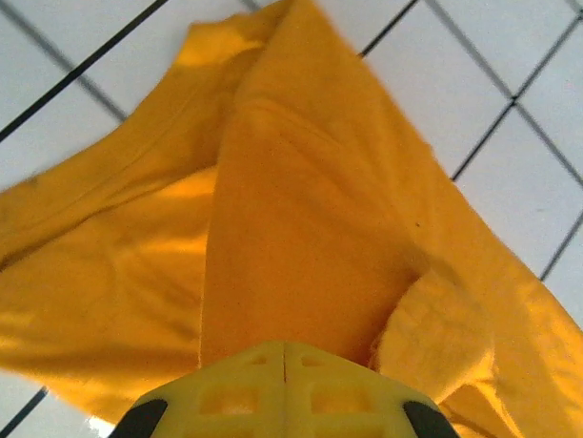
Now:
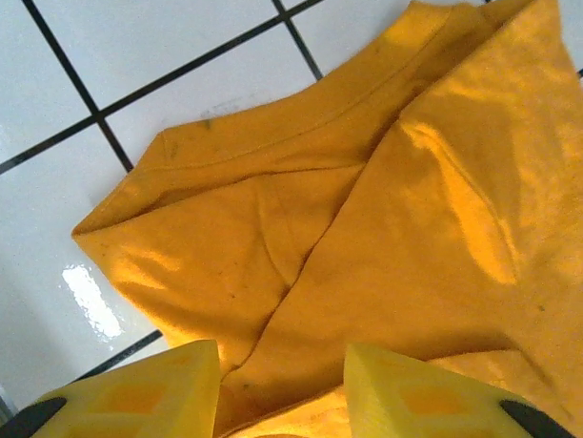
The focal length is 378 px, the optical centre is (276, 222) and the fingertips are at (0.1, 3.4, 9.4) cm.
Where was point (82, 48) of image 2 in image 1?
out of view
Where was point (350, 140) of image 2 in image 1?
[173, 159]
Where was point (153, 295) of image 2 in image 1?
[20, 354]
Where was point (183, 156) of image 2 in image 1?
[15, 218]
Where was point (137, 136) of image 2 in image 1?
out of view
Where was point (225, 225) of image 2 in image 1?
[74, 269]
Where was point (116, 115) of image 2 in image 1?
out of view
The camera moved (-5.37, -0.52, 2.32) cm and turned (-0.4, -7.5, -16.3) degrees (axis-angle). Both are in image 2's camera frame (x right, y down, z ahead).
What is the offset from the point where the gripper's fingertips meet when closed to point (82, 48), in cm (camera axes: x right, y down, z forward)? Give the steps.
Match in image 1: out of view, so can't triangulate
Estimated depth ≈ 16.9 cm
Right of the camera ≈ -8.8 cm
Down from the camera ≈ -7.9 cm
Offset = (right, down, depth) − fingertips = (-8.8, -7.9, 16.9) − (0.1, 3.4, 9.4) = (-8.9, -11.3, 7.5) cm
Between the fingers? no
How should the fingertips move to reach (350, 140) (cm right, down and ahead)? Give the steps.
Match in image 1: (173, 159)
Lens distortion: small
Corrected for the turn = (173, 159) rotated by (0.4, 7.5, 16.3) degrees = (245, 139)
Shift in x = 245 − 350 = -105 px
Pixels from centre = 245 − 276 = -31 px
Depth = (focal length × move right − pixels from centre × move ahead) ÷ shift = (378 × (-5.37) − (-31) × 2.32) ÷ (-105) = (-2029.86 − (-71.92)) ÷ (-105) = -1957.94 ÷ (-105) = 18.6 cm
Right of the camera = (x − centre x) × depth ÷ focal length = (350 − 276) × 18.6 ÷ 378 = 3.6 cm
Down from the camera = (y − centre y) × depth ÷ focal length = (140 − 222) × 18.6 ÷ 378 = -4.0 cm
Offset = (right, down, depth) − fingertips = (3.6, -4.0, 18.6) − (0.1, 3.4, 9.4) = (3.5, -7.4, 9.2) cm
Between the fingers? no
